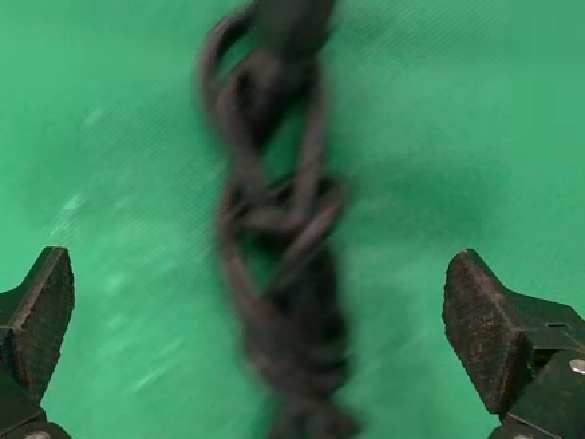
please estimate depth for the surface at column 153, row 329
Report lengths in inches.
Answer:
approximately 8.1in
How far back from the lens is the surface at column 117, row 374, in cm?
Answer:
approximately 20.7cm
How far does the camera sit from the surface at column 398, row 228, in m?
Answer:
approximately 0.206m
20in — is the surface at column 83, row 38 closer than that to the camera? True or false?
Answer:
true
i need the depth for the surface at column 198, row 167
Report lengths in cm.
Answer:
approximately 20.1cm
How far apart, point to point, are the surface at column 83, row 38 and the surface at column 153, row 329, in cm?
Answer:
approximately 10.5cm
